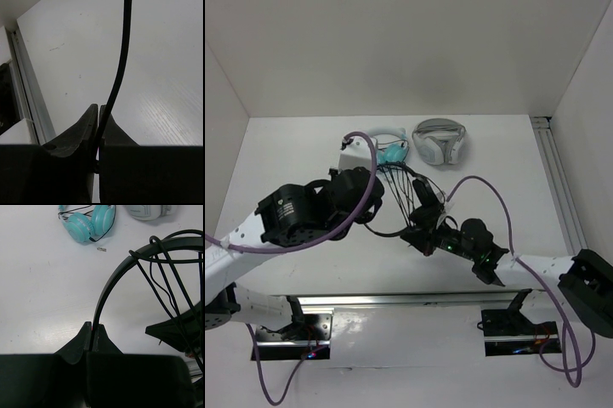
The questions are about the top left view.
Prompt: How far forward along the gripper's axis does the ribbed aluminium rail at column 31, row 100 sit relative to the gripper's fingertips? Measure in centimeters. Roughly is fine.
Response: 16 centimeters

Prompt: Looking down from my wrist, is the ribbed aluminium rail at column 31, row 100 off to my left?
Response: yes

